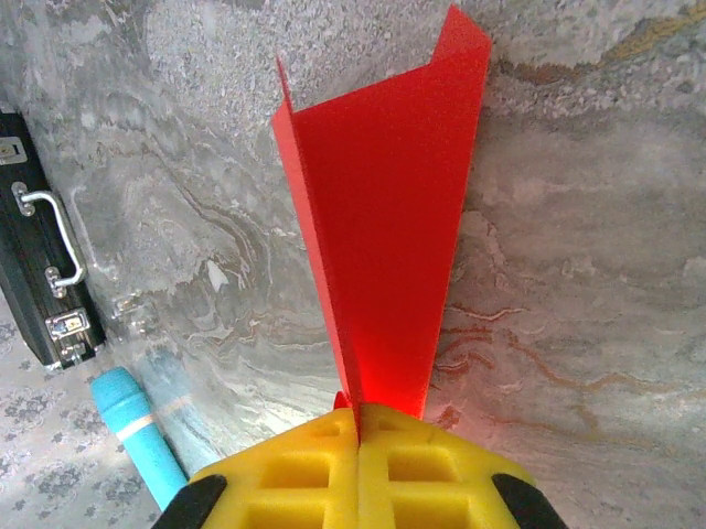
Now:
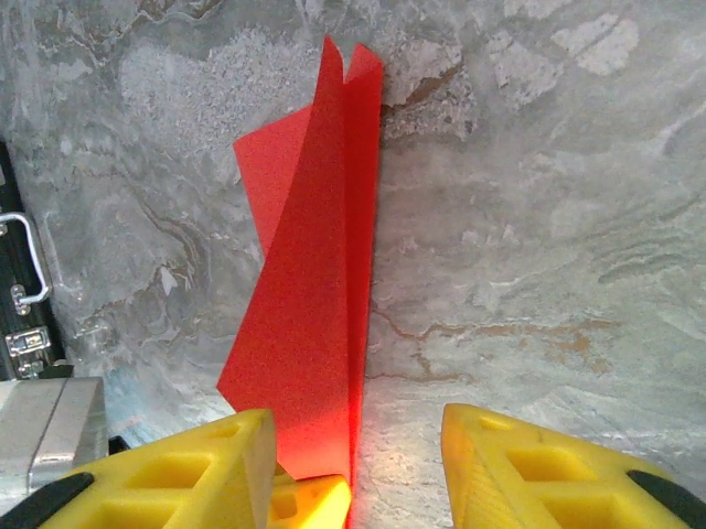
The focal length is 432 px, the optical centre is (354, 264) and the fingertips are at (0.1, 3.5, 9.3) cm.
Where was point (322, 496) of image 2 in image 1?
out of view
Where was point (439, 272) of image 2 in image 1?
[632, 309]
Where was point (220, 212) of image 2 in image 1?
[282, 203]
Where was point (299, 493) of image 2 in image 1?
out of view
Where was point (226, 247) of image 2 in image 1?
[292, 246]
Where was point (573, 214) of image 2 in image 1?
out of view
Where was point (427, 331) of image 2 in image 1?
[599, 381]
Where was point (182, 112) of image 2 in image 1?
[229, 79]
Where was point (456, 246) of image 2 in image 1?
[670, 277]
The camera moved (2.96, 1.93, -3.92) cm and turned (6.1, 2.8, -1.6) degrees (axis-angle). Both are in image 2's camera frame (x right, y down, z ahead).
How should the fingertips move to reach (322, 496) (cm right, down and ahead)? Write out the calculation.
In image 1: out of view, so can't triangulate
Depth by eye ≈ 16.8 cm
Right of the camera = (x - centre x) · depth / focal length = (322 - 354) · 16.8 / 432 = -1.2 cm
Down from the camera = (y - centre y) · depth / focal length = (496 - 264) · 16.8 / 432 = 9.0 cm
Offset = (right, down, depth) - fingertips = (-1.2, 9.0, 16.8) - (0.1, 3.5, 9.3) = (-1.3, 5.5, 7.5) cm
Between the fingers? no
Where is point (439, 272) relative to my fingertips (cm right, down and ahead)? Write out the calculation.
In image 1: (632, 309)
Lens distortion: small
Without the rotation = (632, 309) rotated by (-6.1, -2.8, 1.6) degrees = (606, 362)
Disparity in x = 606 - 439 = 167 px
Pixels from centre = 606 - 354 = 252 px
Depth = (focal length · move right - pixels from centre · move ahead) / disparity = (432 · 2.96 - 252 · (-3.92)) / 167 = (1278.72 - (-987.84)) / 167 = 2266.56 / 167 = 13.6 cm
Right of the camera = (x - centre x) · depth / focal length = (439 - 354) · 13.6 / 432 = 2.7 cm
Down from the camera = (y - centre y) · depth / focal length = (272 - 264) · 13.6 / 432 = 0.3 cm
Offset = (right, down, depth) - fingertips = (2.7, 0.3, 13.6) - (0.1, 3.5, 9.3) = (2.6, -3.2, 4.3) cm
Between the fingers? no
